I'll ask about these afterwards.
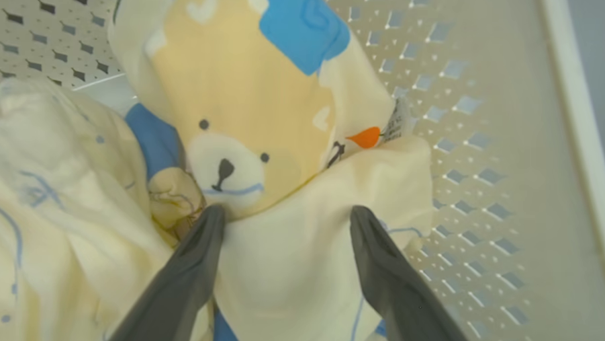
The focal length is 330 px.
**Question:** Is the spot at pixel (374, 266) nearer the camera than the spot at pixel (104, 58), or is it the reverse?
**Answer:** the spot at pixel (374, 266)

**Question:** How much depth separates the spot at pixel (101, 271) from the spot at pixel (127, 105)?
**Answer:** 53 millimeters

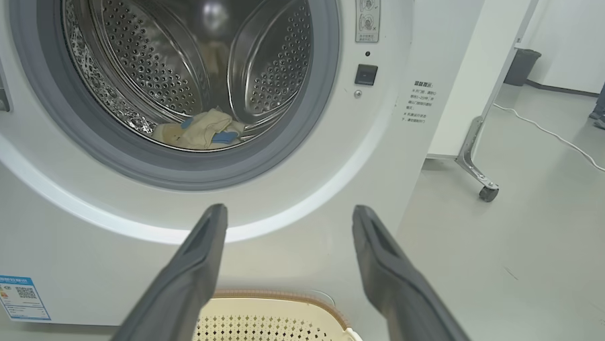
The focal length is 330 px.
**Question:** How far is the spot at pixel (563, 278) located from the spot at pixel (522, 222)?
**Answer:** 226 millimeters

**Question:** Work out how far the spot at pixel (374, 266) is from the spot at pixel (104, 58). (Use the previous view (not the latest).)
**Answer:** 154 millimeters

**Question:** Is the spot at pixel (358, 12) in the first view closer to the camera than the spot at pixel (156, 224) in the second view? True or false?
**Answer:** true

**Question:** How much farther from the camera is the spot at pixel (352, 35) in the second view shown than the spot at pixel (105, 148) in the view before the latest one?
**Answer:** 211 millimeters

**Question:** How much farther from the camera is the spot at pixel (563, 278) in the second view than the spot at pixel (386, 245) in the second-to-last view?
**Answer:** 781 millimeters

